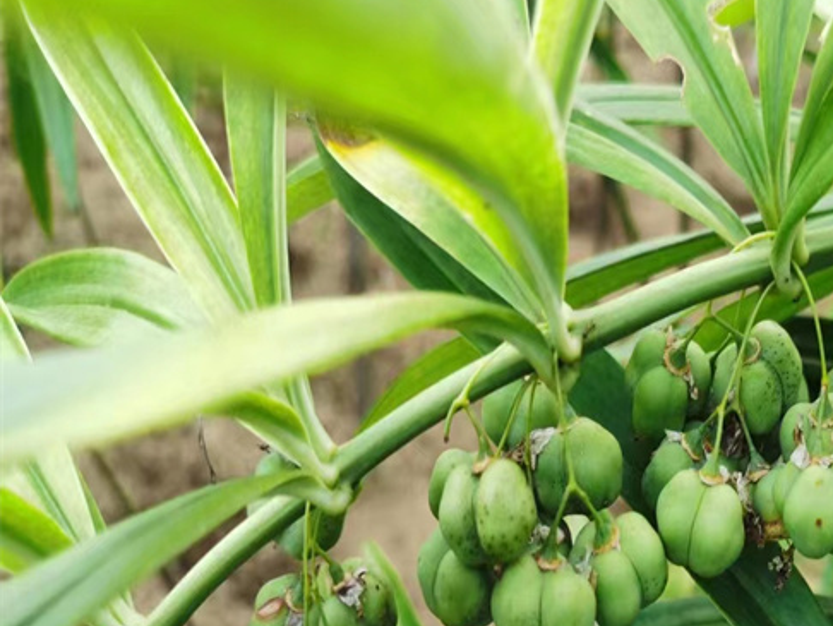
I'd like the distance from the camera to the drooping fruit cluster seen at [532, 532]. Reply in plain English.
Relative to the camera, the drooping fruit cluster seen at [532, 532] sits at a depth of 22.3 centimeters.
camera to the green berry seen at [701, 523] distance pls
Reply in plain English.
The z-distance from the camera to the green berry seen at [701, 523] is 22.7 centimeters.
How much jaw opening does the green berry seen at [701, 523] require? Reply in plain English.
A gripper closing on the green berry seen at [701, 523] needs an opening of about 1.0 centimeters.
